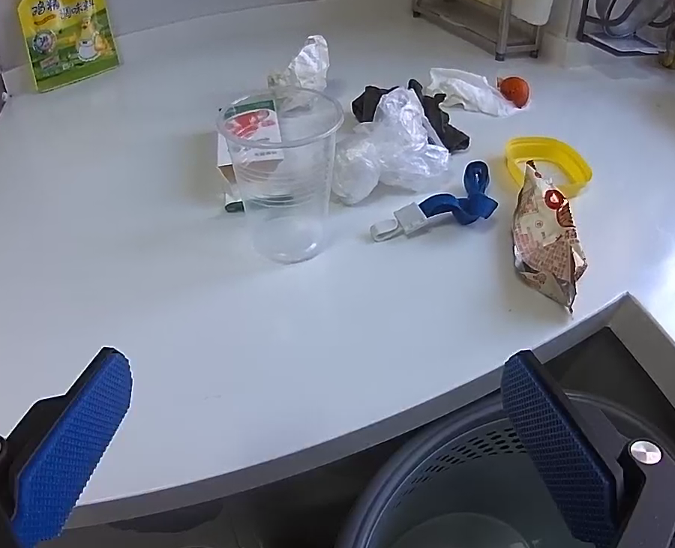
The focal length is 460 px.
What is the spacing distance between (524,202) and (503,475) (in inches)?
9.80

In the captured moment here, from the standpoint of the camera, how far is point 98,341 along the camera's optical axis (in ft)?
0.80

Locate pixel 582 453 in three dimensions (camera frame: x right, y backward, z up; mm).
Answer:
(46, -74, -35)

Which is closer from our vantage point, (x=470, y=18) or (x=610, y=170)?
(x=610, y=170)

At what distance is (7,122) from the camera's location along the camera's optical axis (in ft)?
1.47

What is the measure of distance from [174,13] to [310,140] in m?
0.49

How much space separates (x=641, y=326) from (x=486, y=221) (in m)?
0.14

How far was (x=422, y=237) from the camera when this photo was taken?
309 millimetres

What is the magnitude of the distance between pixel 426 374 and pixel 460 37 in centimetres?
56.3

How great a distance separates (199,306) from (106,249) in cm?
9.5

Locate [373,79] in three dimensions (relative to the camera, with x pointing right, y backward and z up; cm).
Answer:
(4.2, -48.5, 21.8)

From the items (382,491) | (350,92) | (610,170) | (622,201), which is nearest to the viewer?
(382,491)

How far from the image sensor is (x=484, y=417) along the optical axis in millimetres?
291

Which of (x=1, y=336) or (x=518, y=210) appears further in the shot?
(x=518, y=210)

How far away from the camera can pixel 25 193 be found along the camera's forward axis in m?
0.34

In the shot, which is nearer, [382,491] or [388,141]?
[382,491]

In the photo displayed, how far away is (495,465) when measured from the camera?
14.32 inches

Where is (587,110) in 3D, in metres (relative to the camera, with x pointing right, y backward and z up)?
(0.295, -0.455, 0.182)

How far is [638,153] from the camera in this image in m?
0.40

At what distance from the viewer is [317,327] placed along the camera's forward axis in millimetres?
259

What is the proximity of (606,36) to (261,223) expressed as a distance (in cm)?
57.6

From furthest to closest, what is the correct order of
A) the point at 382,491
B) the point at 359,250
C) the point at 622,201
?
1. the point at 622,201
2. the point at 359,250
3. the point at 382,491

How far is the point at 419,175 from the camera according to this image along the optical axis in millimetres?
319
